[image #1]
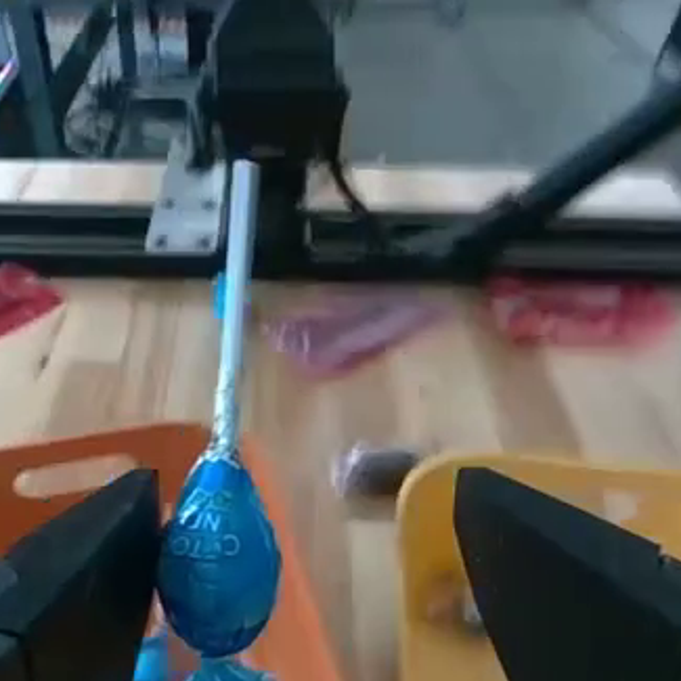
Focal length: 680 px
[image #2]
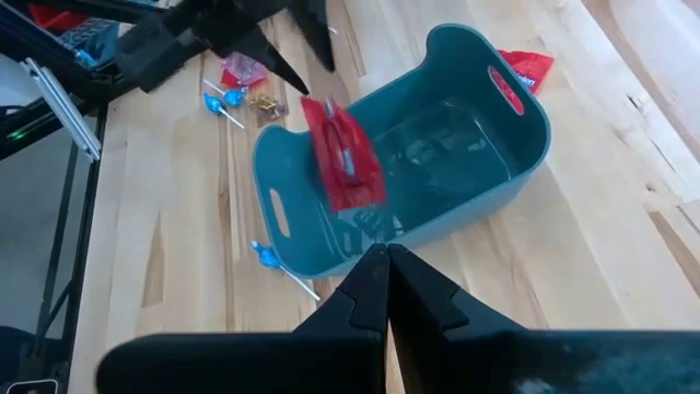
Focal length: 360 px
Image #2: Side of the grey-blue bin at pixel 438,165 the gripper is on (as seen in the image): left
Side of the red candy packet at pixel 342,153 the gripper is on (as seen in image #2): right
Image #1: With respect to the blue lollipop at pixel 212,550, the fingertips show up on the right side of the frame.
